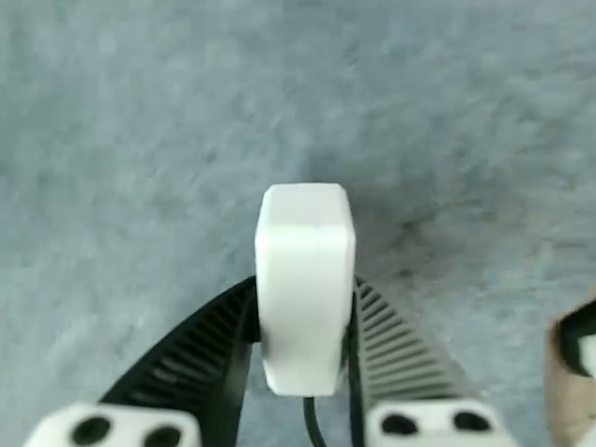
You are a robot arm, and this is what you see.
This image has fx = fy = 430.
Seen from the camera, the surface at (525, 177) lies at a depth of 107mm.
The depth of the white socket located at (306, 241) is 92mm.
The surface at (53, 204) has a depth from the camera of 129mm.
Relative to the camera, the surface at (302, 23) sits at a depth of 100mm.
